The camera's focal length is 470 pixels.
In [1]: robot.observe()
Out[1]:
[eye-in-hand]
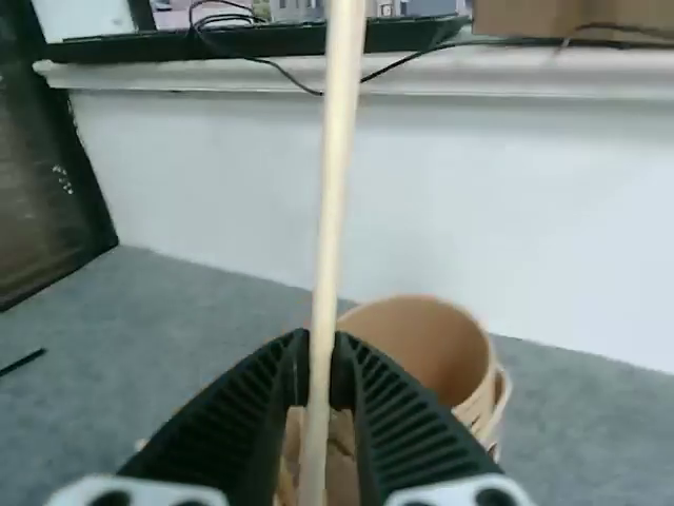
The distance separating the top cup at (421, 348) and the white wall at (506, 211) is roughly 8.4 inches.
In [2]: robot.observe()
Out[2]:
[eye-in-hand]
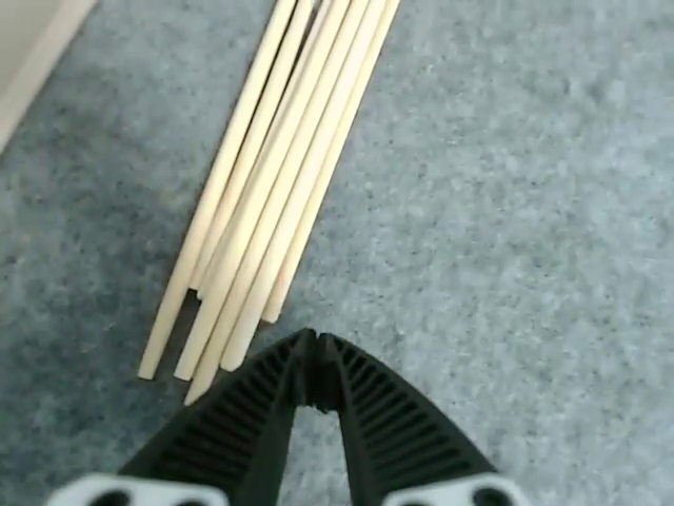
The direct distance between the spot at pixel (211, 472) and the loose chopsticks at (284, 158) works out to 4.0 inches.
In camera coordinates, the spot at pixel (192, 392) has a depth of 5.3 inches.
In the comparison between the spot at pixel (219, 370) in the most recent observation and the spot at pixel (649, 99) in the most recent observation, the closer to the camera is the spot at pixel (219, 370) in the most recent observation.
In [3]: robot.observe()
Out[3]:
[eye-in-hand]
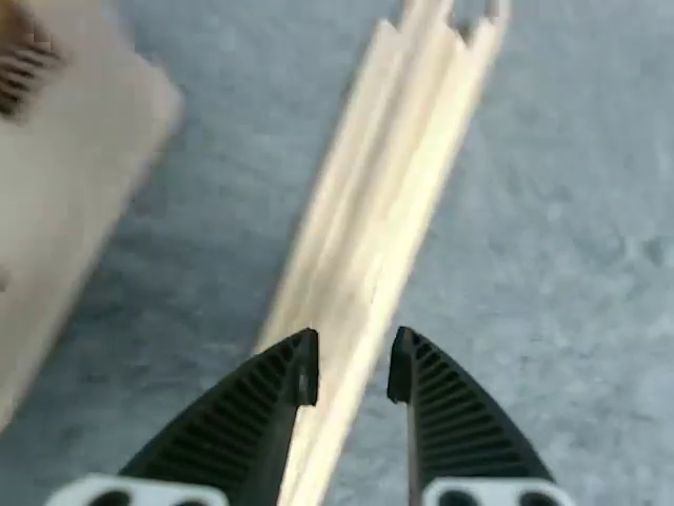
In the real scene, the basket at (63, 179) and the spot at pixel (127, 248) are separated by 1.4 inches, point to point.
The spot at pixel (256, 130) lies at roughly 6.8 inches from the camera.
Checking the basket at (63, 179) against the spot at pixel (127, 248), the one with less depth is the basket at (63, 179).
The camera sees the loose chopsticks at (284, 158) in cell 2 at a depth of 6.1 inches.
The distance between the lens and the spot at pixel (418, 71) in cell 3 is 6.9 inches.
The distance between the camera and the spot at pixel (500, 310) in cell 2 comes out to 5.9 inches.
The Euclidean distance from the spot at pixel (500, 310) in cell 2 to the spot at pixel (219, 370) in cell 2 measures 3.4 inches.
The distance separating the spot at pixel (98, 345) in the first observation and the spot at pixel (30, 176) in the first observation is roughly 10.0 inches.
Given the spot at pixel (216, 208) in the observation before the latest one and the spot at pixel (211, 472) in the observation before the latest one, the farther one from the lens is the spot at pixel (216, 208) in the observation before the latest one.
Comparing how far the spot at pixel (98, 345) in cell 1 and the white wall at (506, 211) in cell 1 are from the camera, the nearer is the white wall at (506, 211) in cell 1.
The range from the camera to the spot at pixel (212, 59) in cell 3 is 7.0 inches.
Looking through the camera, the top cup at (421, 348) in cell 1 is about 8.9 inches away.
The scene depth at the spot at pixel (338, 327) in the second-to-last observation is 5.7 inches.
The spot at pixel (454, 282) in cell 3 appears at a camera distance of 6.4 inches.
